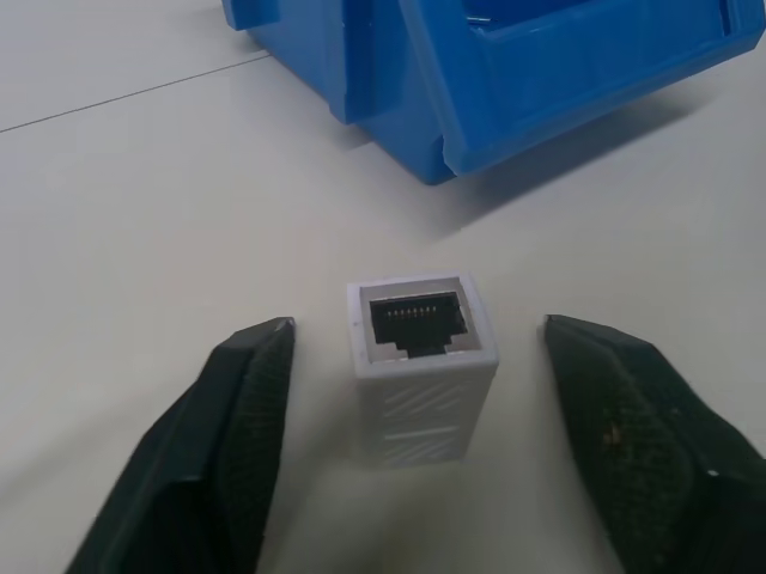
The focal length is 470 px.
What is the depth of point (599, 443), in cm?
7.6
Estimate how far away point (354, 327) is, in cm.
7.9
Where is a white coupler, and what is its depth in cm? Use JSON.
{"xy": [421, 360], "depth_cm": 7.6}
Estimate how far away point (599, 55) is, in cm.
11.4
